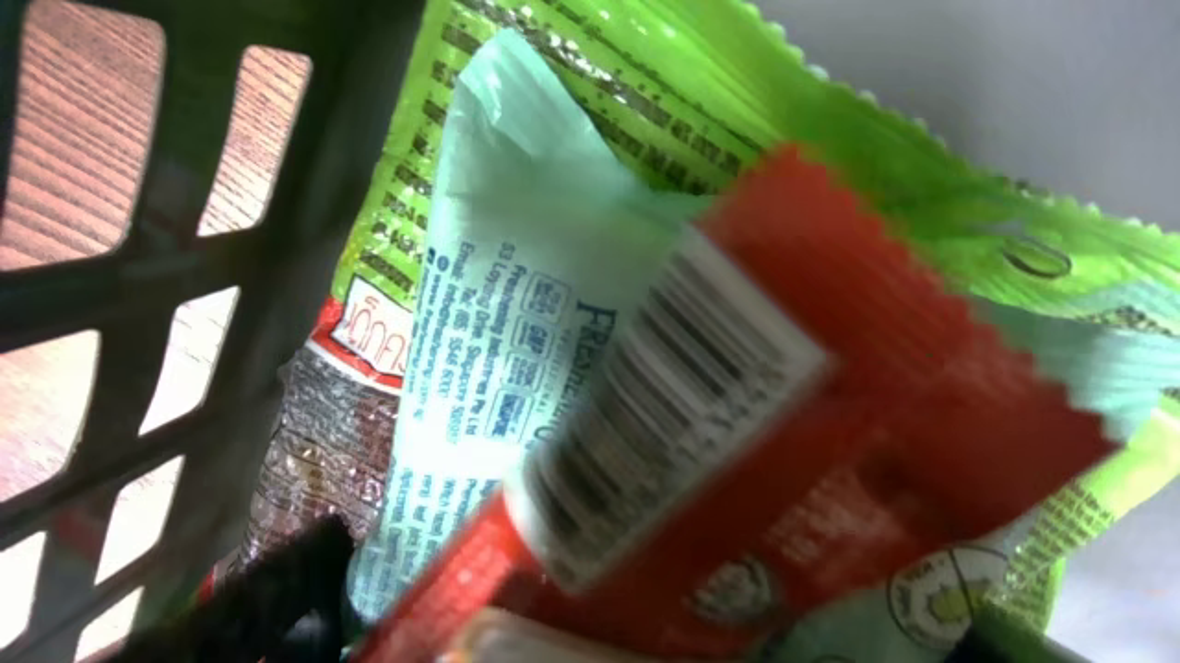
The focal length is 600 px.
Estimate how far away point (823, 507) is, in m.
0.06
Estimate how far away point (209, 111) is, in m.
0.07
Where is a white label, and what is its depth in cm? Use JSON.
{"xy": [714, 361], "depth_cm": 5.5}
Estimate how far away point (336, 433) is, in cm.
10.3
